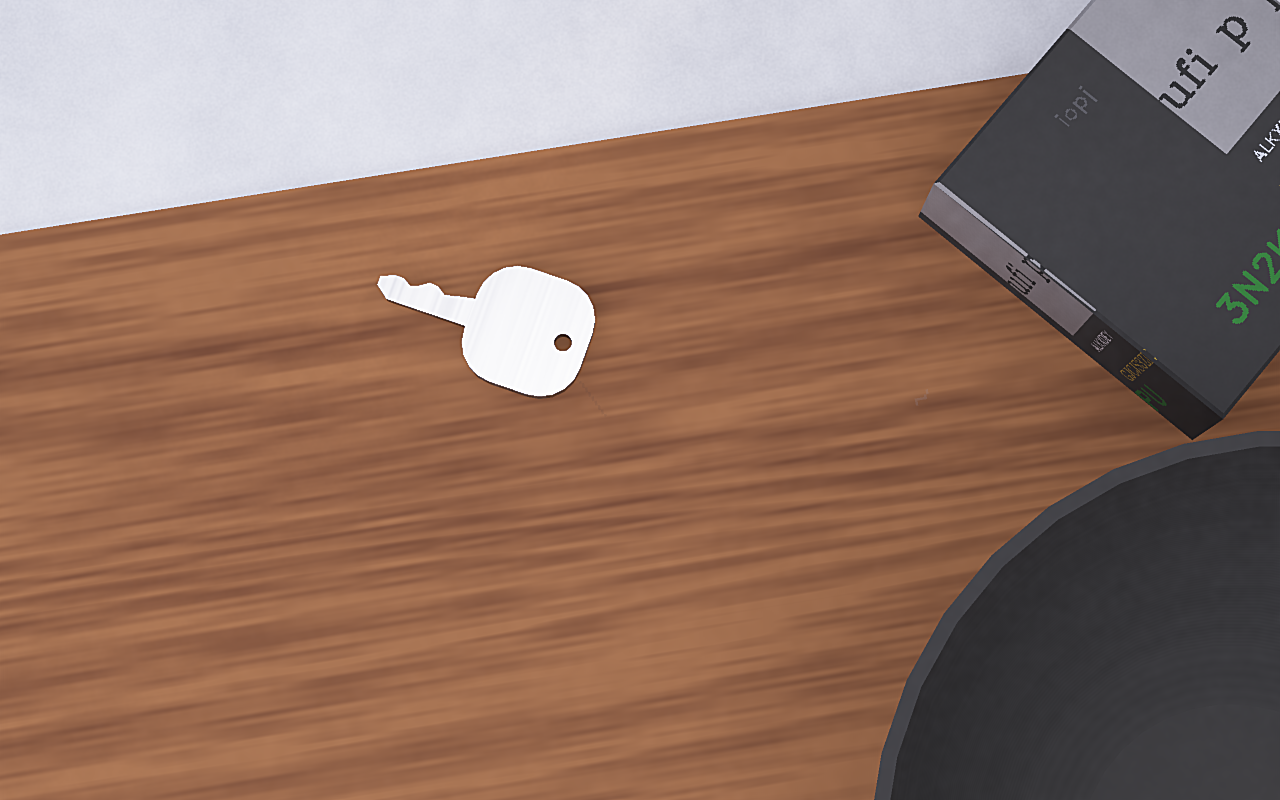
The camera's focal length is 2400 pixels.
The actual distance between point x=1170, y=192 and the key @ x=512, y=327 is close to fourteen centimetres.
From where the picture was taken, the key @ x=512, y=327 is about fifty-two centimetres away.
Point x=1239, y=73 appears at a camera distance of fifty centimetres.
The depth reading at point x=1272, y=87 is fifty centimetres.
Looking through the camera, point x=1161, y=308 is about fifty centimetres away.
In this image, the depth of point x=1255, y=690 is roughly fifty-one centimetres.
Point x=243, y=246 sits fifty-three centimetres from the camera.
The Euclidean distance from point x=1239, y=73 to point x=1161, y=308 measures five centimetres.
